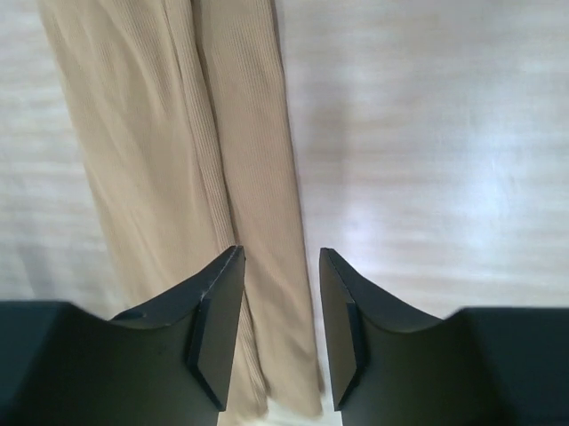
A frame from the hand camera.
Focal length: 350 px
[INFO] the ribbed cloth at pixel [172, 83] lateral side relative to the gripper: left
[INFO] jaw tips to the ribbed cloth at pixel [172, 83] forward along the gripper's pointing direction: 0.115 m
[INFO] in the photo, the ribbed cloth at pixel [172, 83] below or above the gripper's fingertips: above
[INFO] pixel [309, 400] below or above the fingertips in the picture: below
